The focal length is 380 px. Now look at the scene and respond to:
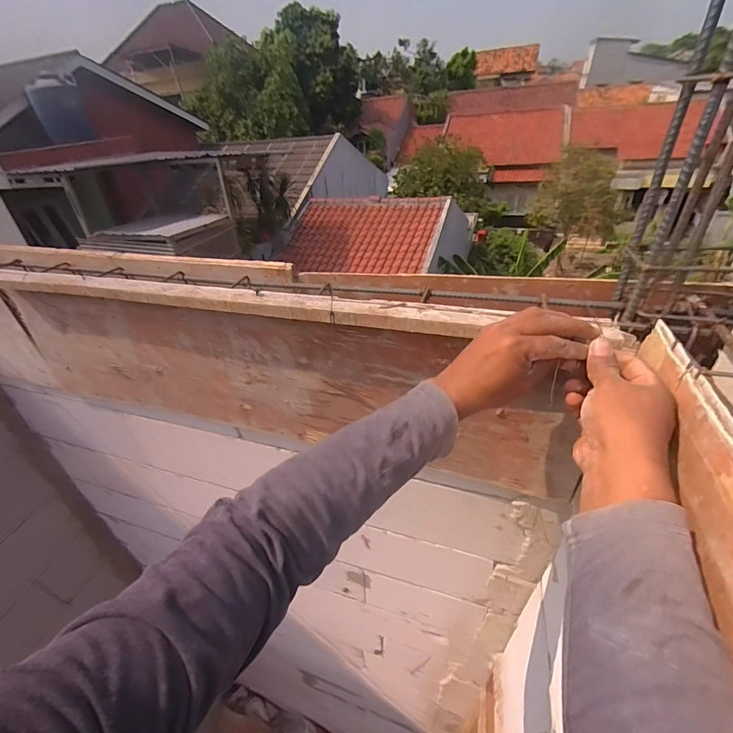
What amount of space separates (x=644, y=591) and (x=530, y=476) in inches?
14.30

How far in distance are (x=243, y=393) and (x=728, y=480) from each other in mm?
647

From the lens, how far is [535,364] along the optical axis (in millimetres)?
388

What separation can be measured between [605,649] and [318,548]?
21.5cm

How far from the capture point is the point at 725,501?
27.4 centimetres

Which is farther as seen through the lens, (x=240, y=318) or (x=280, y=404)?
(x=280, y=404)

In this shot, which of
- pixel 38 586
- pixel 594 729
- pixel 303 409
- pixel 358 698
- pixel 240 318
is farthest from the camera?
pixel 358 698

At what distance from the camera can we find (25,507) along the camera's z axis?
1091mm

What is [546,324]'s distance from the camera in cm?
38.8

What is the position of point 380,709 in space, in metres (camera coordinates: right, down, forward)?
(0.058, 1.543, 1.647)

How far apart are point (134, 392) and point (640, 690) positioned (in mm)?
905

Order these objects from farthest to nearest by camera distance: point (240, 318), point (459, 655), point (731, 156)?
point (459, 655), point (240, 318), point (731, 156)

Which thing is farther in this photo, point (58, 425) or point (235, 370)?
point (58, 425)

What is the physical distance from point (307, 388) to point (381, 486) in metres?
0.309

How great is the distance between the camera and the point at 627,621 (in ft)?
0.798

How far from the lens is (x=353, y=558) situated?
955 millimetres

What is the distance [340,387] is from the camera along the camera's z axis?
61.8 centimetres

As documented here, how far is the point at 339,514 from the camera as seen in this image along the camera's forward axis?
0.341 meters

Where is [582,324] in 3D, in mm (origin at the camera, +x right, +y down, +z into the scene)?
(214, -41, 394)

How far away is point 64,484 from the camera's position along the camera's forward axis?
120.5 centimetres

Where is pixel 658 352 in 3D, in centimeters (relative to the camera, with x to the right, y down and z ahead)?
(29.2, -1.4, 40.2)

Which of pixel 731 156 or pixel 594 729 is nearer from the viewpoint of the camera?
pixel 594 729

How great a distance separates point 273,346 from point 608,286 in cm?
48.8
